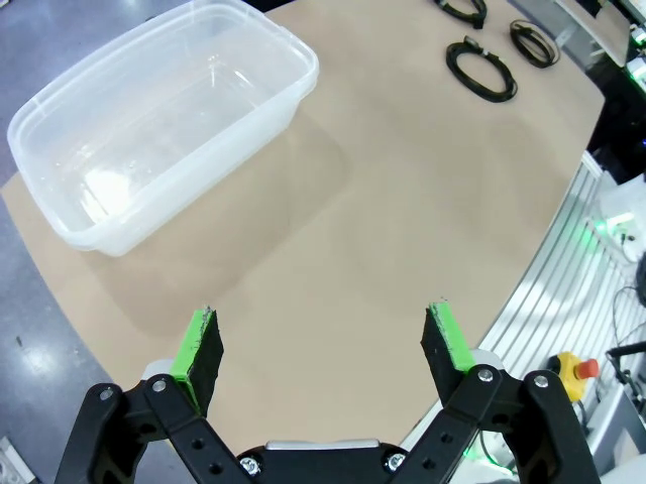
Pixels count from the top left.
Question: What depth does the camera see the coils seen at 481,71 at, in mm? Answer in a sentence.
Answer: The range from the camera to the coils seen at 481,71 is 608 millimetres.

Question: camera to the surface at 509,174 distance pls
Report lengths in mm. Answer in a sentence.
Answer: Along the camera's viewing axis, the surface at 509,174 is 537 millimetres out.

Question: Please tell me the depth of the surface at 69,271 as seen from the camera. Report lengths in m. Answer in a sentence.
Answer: The surface at 69,271 appears at a camera distance of 0.359 metres.

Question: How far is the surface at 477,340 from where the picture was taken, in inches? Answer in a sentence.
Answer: The surface at 477,340 is at a depth of 17.3 inches.

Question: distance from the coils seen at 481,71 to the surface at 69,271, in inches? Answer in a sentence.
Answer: From the coils seen at 481,71 to the surface at 69,271 it is 29.8 inches.

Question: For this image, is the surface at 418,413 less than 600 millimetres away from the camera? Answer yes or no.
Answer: yes

